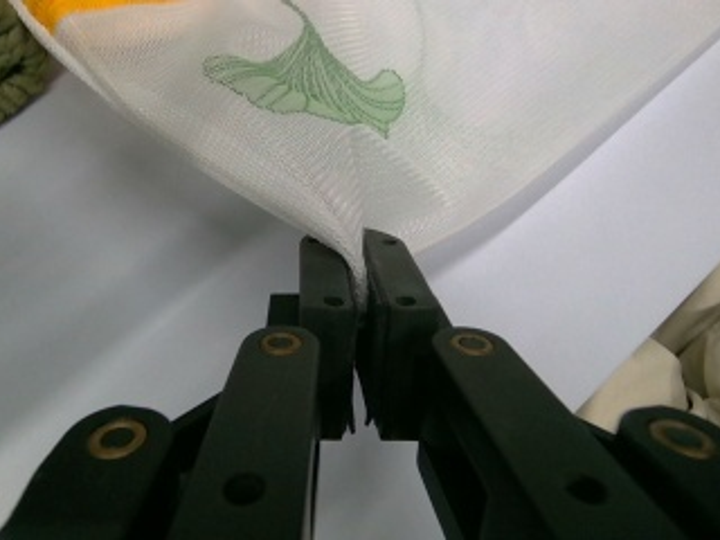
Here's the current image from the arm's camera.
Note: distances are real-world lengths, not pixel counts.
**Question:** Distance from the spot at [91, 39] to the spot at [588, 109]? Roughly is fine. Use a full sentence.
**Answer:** The segment joining the spot at [588, 109] and the spot at [91, 39] has a length of 13 cm.

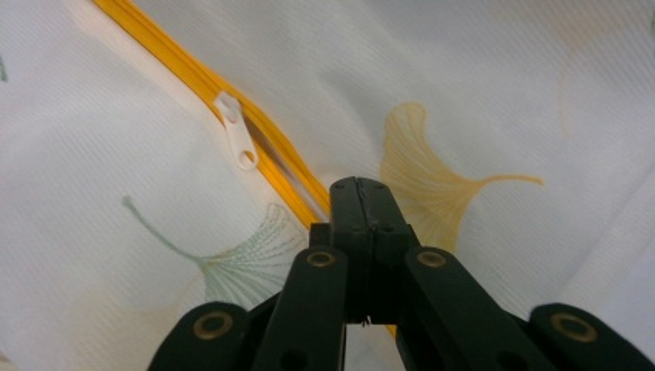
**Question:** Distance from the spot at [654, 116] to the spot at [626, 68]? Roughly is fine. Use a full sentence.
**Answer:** The segment joining the spot at [626, 68] and the spot at [654, 116] has a length of 2 cm.

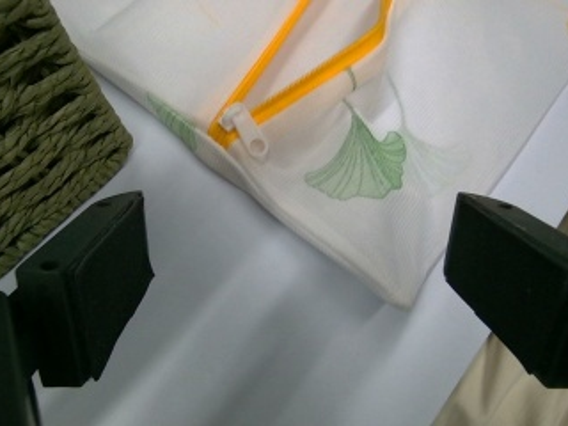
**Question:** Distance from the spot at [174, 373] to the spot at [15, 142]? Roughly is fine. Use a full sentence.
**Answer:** The segment joining the spot at [15, 142] and the spot at [174, 373] has a length of 9 cm.

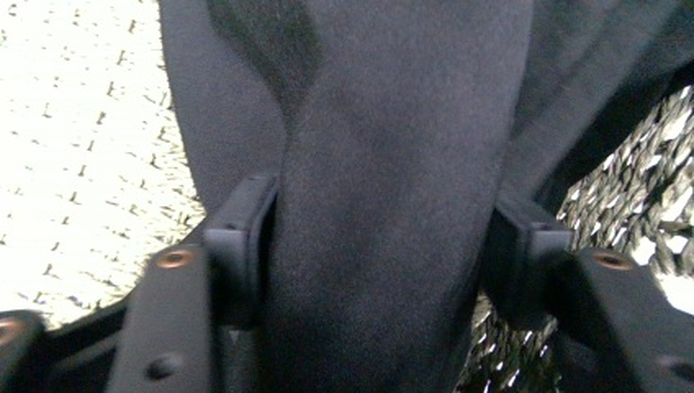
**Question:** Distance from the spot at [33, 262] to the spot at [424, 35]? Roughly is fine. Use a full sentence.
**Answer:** The segment joining the spot at [424, 35] and the spot at [33, 262] has a length of 19 cm.

